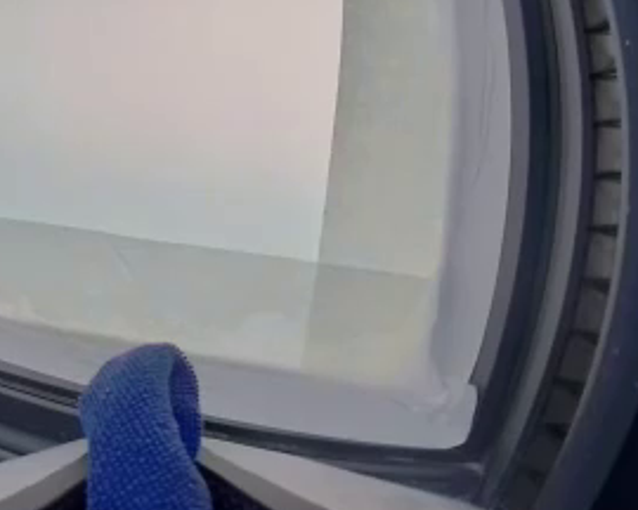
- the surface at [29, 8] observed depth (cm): 12.1
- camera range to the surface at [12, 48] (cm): 12.1
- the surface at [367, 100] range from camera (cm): 15.1
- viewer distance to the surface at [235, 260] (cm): 15.3
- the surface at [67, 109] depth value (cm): 13.2
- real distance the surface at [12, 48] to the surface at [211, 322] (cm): 17.7
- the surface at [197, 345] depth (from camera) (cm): 15.5
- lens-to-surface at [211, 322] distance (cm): 15.5
